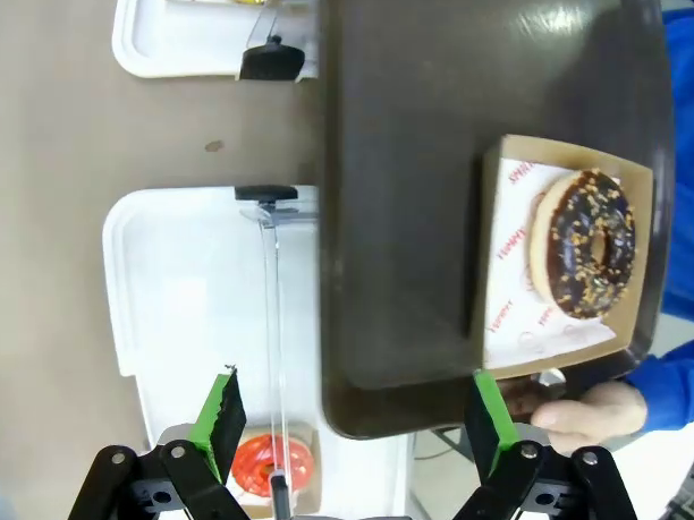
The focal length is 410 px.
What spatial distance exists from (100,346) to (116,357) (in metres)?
0.021

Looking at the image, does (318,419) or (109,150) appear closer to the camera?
(109,150)

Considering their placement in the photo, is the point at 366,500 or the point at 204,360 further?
the point at 366,500

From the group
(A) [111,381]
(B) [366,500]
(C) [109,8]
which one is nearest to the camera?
(C) [109,8]

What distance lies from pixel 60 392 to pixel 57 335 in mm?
70

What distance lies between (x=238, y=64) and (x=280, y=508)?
14.29 inches

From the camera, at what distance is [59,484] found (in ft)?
1.229

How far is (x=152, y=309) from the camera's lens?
0.376 meters

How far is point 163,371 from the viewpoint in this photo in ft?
1.278

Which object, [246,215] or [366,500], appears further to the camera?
[366,500]

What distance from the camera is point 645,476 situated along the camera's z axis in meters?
0.820

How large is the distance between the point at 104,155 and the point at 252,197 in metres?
0.167

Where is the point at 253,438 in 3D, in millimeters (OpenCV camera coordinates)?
(-101, 193, 406)

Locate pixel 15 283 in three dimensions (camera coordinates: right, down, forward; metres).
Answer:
(-0.348, 0.023, 0.331)

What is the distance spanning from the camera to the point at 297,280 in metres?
0.414

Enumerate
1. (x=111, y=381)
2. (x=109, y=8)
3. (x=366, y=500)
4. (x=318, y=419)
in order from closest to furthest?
(x=109, y=8), (x=111, y=381), (x=318, y=419), (x=366, y=500)

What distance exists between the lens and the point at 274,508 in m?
0.237

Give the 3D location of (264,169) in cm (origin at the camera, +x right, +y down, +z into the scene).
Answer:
(-8.0, -8.9, 39.0)

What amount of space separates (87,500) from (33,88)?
417mm

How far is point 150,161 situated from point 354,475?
17.47 inches

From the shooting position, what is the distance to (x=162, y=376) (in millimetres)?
390

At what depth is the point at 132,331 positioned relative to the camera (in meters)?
0.357

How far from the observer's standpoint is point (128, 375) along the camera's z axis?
0.358 metres
